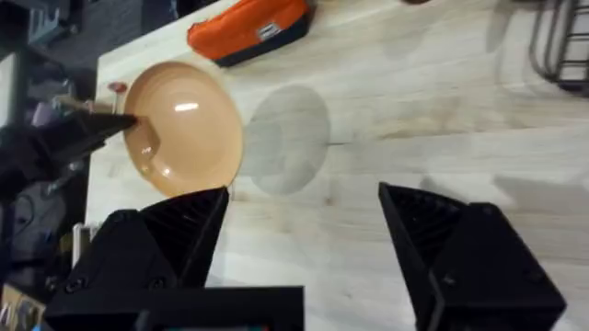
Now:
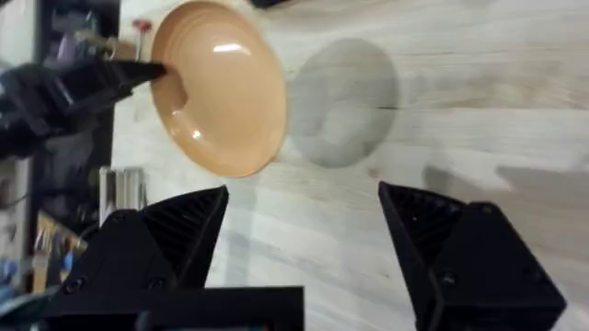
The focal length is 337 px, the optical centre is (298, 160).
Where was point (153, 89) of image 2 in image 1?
[125, 137]
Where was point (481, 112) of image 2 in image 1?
[410, 141]
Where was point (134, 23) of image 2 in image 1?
[110, 86]
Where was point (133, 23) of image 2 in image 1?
[110, 86]
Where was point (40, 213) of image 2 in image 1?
[5, 284]
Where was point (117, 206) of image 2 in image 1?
hidden
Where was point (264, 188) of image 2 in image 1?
[232, 228]
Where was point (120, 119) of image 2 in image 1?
[94, 176]
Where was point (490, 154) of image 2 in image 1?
[420, 175]
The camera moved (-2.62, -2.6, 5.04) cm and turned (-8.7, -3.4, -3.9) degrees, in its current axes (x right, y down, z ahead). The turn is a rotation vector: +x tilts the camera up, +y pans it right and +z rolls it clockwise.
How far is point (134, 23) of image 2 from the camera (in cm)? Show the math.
Same point in image 1: (110, 86)
Lens distortion: small
Without the rotation = (110, 86) rotated by (8.7, 3.4, 3.9) degrees = (134, 21)
Disparity in y = 21 - 23 = -2 px, too small to triangulate
Depth by eye ≈ 83.3 cm
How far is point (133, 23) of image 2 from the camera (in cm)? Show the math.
Same point in image 1: (110, 86)
Lens distortion: small
Without the rotation = (110, 86) rotated by (8.7, 3.4, 3.9) degrees = (134, 21)
Disparity in y = 21 - 23 = -2 px, too small to triangulate
Depth by eye ≈ 83.6 cm
